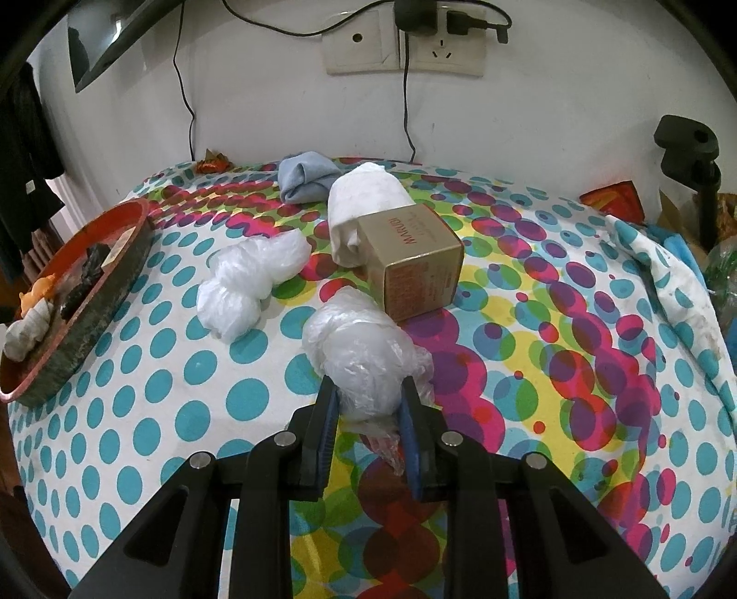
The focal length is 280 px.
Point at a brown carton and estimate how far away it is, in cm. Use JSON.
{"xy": [414, 260], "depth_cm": 12.5}
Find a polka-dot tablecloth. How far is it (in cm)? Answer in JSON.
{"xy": [161, 392], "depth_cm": 13.5}
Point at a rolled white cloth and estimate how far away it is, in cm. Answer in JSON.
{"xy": [363, 203], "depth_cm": 16.1}
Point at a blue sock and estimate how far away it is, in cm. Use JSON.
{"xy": [307, 177], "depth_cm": 21.5}
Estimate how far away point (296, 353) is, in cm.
14.9
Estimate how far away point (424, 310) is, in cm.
15.6
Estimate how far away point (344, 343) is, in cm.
11.2
